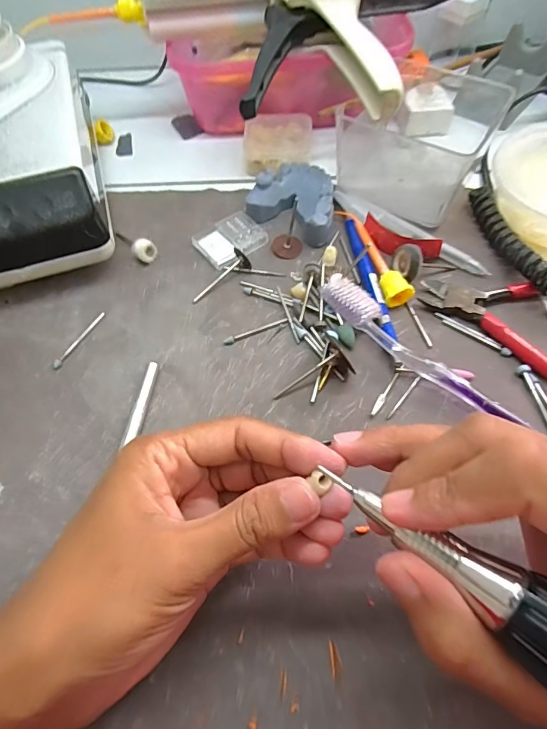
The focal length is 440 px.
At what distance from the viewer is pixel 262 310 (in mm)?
285

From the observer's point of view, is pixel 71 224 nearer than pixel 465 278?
Yes

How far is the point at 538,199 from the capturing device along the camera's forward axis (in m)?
0.278

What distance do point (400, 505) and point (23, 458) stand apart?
8.02 inches

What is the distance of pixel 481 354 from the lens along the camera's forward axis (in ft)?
0.862

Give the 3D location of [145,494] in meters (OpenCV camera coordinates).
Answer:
(-0.049, 0.050, 0.169)

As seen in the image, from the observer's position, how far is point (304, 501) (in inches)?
6.24

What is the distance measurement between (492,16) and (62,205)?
447mm

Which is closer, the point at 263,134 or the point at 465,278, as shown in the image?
the point at 465,278

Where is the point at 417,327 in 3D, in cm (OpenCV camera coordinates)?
(9.0, -2.3, 27.4)

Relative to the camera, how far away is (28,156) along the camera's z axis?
26.8cm

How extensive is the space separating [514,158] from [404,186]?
74mm

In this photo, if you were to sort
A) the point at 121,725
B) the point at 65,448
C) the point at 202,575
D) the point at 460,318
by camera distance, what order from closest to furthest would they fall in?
1. the point at 202,575
2. the point at 121,725
3. the point at 65,448
4. the point at 460,318

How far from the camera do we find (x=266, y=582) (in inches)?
8.05

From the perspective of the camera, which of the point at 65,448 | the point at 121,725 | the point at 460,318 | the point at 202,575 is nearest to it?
the point at 202,575

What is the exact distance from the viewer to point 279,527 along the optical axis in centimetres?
16.0

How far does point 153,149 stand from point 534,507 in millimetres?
395

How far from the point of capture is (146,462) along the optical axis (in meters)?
0.172

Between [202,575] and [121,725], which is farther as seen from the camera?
[121,725]

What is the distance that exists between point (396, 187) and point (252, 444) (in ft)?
0.836

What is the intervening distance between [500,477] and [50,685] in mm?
148

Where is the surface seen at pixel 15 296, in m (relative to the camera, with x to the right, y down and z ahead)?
(-0.174, -0.046, 0.297)

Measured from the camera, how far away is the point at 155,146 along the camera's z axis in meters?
0.389
